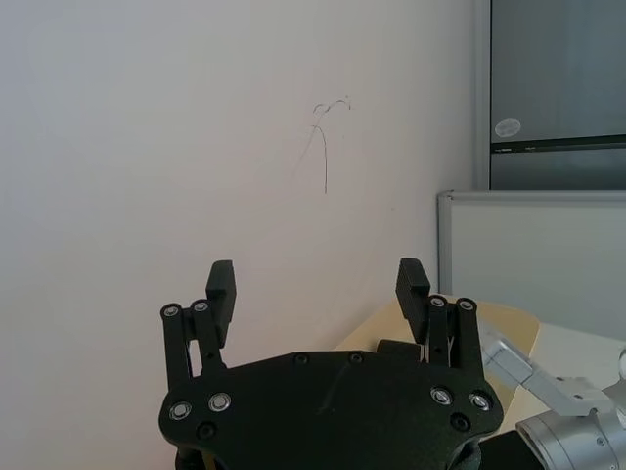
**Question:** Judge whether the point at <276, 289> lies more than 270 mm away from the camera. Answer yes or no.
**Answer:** Yes.

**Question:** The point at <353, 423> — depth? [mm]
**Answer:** Approx. 96 mm.

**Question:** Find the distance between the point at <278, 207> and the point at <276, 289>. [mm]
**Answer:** Approx. 119 mm.

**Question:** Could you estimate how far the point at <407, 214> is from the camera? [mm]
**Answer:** Approx. 846 mm.

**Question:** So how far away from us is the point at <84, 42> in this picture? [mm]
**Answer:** Approx. 339 mm.

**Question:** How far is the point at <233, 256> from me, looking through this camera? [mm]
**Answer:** Approx. 495 mm.

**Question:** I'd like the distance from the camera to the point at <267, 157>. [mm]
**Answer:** Approx. 521 mm.

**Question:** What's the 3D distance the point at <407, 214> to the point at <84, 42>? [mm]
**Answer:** Approx. 662 mm.

